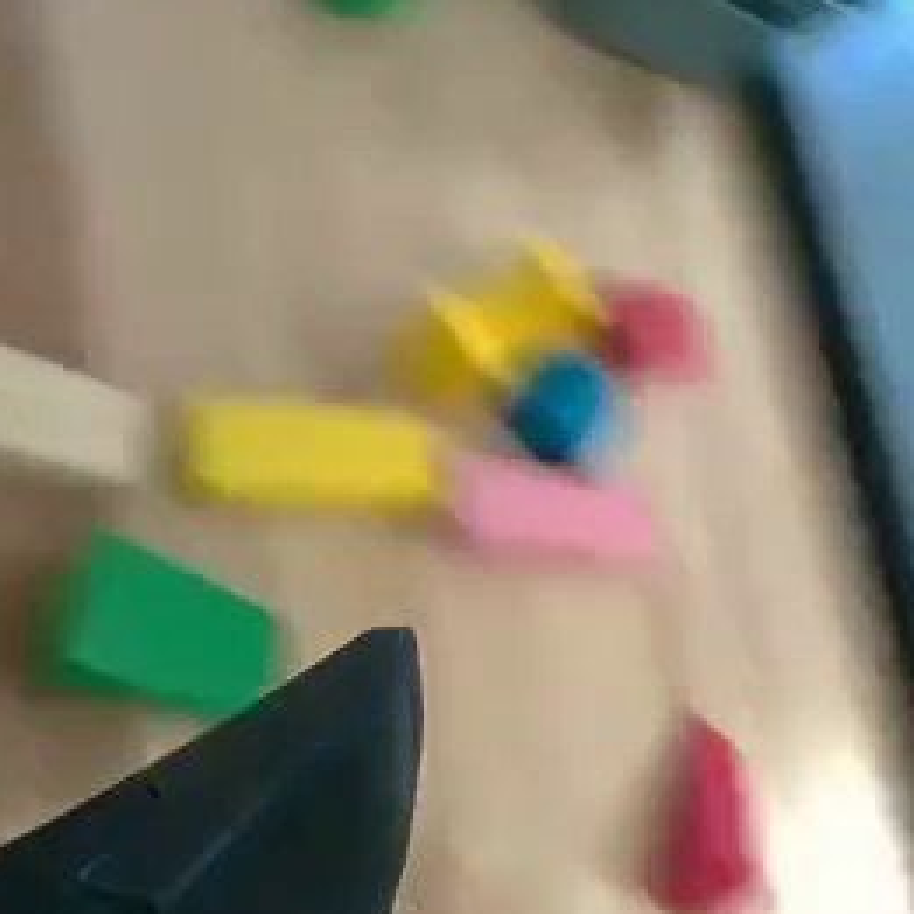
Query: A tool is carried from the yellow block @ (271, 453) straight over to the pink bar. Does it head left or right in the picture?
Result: right
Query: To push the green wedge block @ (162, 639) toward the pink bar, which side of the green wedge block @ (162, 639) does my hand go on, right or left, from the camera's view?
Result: left
